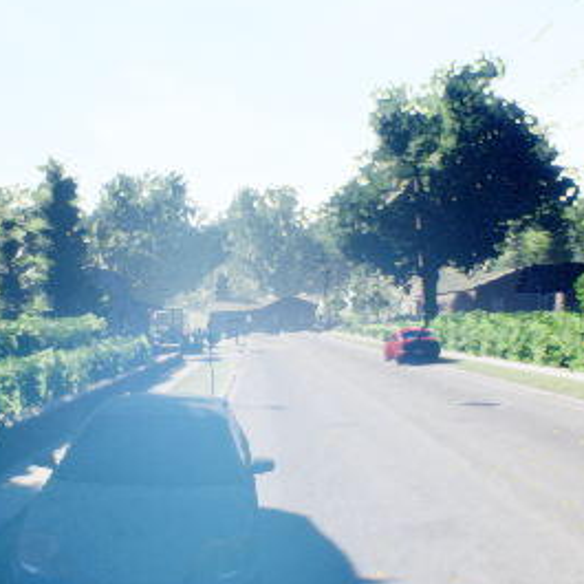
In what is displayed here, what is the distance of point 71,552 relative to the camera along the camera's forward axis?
4.81m

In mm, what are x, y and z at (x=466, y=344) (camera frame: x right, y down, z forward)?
(9639, 3118, 41822)

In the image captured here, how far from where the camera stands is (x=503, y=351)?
111 feet

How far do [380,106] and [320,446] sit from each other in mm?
58610

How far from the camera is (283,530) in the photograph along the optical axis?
8221 millimetres

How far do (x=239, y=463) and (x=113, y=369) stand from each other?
19.3 metres

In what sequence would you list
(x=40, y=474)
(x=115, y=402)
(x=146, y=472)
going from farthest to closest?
(x=40, y=474)
(x=115, y=402)
(x=146, y=472)

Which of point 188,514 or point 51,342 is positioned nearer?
point 188,514

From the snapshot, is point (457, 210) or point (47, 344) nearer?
point (47, 344)

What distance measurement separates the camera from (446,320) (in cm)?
4523

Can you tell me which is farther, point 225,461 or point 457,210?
point 457,210

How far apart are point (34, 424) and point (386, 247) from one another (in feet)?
180

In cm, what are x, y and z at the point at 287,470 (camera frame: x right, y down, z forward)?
(-12, 292, 1145)

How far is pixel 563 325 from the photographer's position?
26521mm

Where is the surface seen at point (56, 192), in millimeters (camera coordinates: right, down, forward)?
(-18549, -7654, 53277)

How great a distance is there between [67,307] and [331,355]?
72.2 ft

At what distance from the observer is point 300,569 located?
22.6 feet

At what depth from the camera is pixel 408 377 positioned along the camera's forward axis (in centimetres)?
2706

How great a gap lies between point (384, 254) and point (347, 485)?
5762cm

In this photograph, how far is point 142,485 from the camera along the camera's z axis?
5.72 metres

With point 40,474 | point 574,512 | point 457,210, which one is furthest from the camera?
point 457,210

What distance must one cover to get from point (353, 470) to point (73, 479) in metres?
6.29

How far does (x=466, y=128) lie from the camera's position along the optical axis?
61657mm
